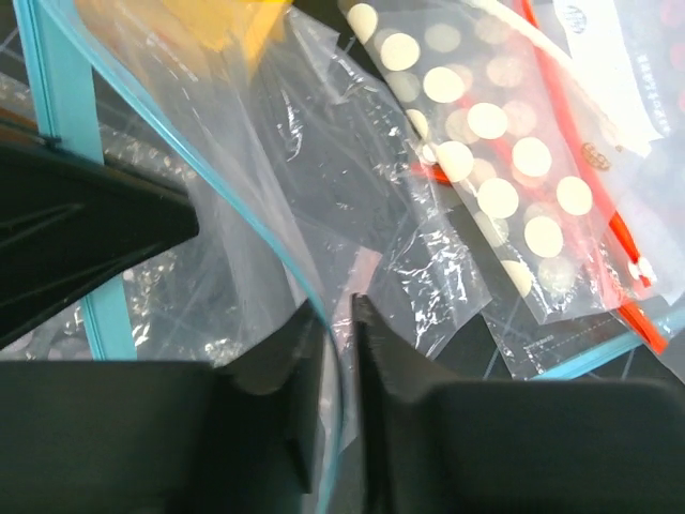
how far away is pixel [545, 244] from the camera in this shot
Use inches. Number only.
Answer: 11.6
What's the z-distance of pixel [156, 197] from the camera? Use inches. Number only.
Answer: 4.9
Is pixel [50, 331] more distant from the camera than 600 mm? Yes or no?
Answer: No.
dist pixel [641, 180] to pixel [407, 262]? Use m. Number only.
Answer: 0.213
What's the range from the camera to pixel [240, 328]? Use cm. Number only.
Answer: 28.8
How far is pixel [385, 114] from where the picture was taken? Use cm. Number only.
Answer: 33.1
